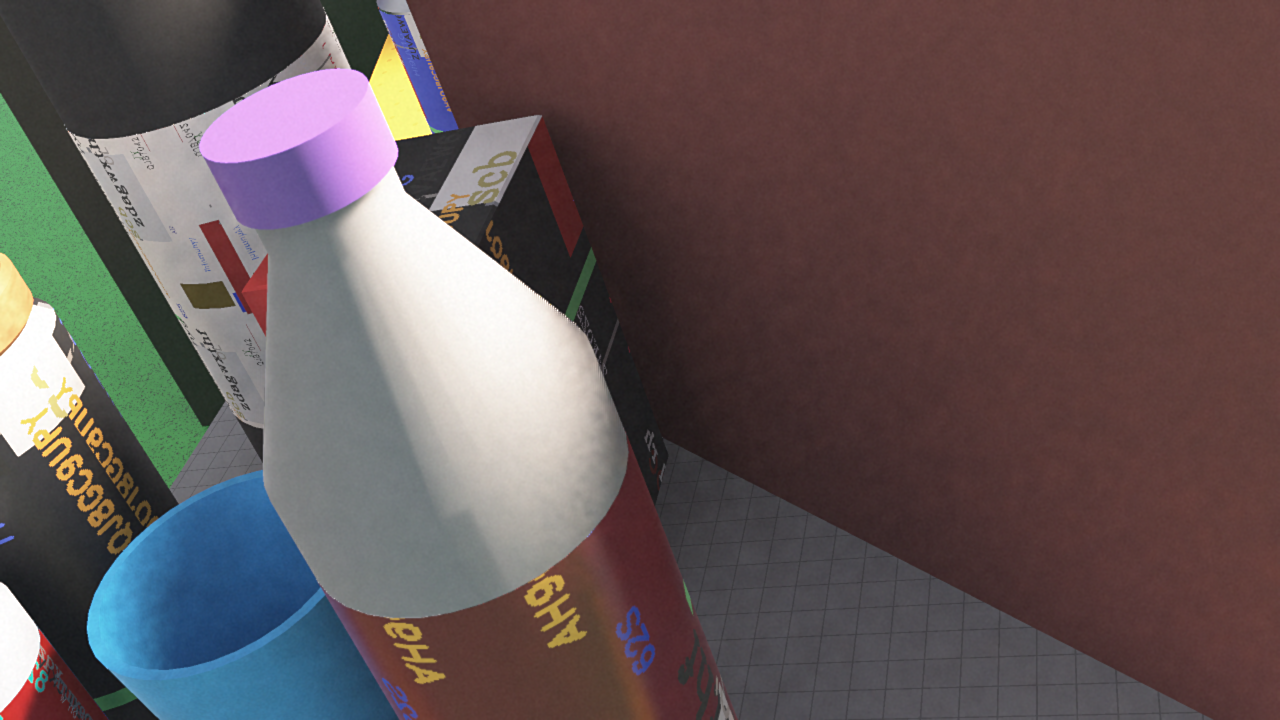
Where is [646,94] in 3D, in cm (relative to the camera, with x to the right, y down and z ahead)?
(0.2, -6.8, 37.9)

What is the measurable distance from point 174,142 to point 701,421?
0.594ft

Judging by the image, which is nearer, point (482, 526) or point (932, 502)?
point (482, 526)

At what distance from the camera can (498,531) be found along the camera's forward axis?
0.260 m

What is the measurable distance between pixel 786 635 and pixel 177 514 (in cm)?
16.9

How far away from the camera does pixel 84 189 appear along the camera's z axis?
2143 mm

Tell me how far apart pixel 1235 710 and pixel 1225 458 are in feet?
0.266

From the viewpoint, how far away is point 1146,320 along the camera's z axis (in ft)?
0.949

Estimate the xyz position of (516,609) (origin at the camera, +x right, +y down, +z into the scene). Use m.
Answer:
(-0.023, 0.046, 0.269)

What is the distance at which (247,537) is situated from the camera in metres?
0.396

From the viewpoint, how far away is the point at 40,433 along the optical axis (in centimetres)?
39.1

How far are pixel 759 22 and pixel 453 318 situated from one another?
115 mm

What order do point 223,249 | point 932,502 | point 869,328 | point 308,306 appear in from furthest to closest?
point 223,249 → point 932,502 → point 869,328 → point 308,306

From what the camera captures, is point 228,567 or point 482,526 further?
point 228,567

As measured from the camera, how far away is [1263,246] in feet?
0.842

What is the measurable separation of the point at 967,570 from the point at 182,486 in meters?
0.311

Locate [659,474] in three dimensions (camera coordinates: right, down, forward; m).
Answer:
(0.006, 0.037, 0.479)

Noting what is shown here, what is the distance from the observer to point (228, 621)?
0.400 meters

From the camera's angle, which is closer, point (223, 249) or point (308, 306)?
point (308, 306)

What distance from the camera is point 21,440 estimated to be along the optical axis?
15.26 inches

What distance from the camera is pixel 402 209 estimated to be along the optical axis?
0.254m

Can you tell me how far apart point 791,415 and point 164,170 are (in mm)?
199

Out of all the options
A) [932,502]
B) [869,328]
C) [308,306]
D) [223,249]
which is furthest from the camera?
[223,249]
